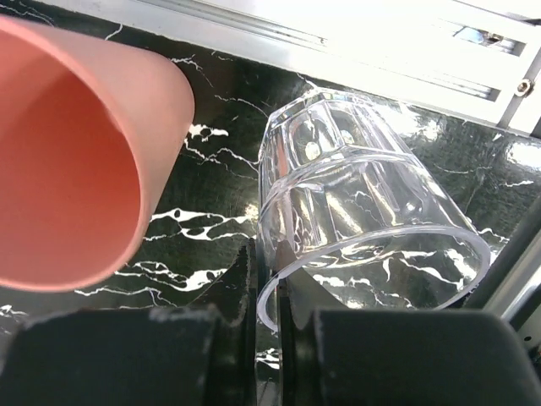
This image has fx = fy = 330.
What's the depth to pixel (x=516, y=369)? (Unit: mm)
30 millimetres
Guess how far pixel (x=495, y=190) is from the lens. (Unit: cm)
24.0 centimetres
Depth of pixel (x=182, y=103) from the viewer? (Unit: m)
0.170 metres
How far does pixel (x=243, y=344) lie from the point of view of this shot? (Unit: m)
0.070 metres
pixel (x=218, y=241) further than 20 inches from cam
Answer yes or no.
No
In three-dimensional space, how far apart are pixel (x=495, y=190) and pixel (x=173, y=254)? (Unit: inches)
9.8 inches
